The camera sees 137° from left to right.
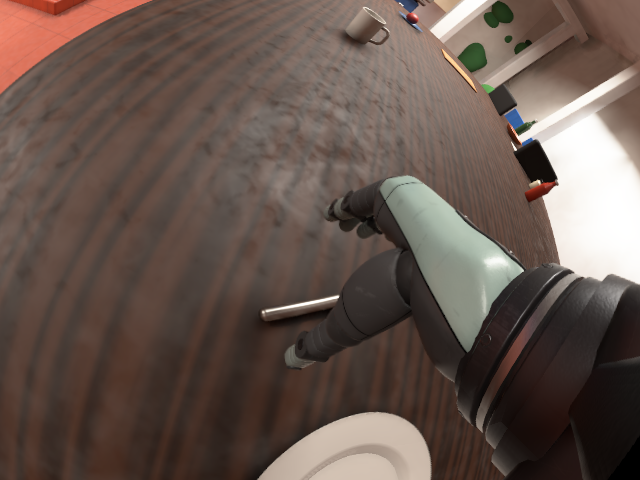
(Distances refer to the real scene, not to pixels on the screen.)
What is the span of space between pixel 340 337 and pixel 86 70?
1.378ft

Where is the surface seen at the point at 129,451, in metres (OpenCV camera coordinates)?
(-0.159, 0.177, 0.133)

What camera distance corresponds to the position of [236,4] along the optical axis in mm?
408

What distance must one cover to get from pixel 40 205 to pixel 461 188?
77.7 centimetres

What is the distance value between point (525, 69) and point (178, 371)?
20.664 feet

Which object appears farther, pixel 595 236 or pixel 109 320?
pixel 595 236

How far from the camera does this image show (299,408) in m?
0.23

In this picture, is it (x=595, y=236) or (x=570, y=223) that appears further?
(x=570, y=223)

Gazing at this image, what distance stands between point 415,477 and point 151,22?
0.80 m

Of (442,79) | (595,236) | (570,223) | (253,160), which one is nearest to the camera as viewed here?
(253,160)

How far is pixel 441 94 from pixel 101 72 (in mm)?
1060

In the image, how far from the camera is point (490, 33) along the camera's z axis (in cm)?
317.5

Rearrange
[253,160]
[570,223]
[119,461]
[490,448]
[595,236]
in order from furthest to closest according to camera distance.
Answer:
[570,223] > [595,236] > [490,448] > [253,160] > [119,461]

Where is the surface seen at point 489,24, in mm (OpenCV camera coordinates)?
(3057, -3886, 3028)

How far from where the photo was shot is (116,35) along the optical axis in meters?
0.24

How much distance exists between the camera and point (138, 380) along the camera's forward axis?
16.5 centimetres

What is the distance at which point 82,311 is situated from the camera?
15.6cm

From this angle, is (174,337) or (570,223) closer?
(174,337)

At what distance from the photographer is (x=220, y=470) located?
0.548 feet

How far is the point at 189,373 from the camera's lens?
19.2 cm

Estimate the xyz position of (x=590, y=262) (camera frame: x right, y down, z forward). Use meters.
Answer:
(2.672, 0.222, 1.680)

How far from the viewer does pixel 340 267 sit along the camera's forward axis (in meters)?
0.32

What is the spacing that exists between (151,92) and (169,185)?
5.56 inches
